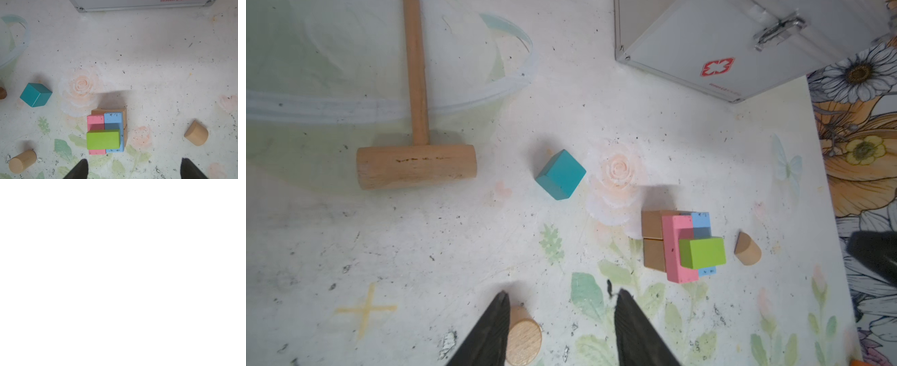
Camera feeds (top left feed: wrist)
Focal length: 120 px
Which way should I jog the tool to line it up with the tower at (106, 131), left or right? left
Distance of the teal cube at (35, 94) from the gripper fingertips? about 220 millimeters
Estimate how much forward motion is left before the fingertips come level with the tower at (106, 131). about 82 millimeters
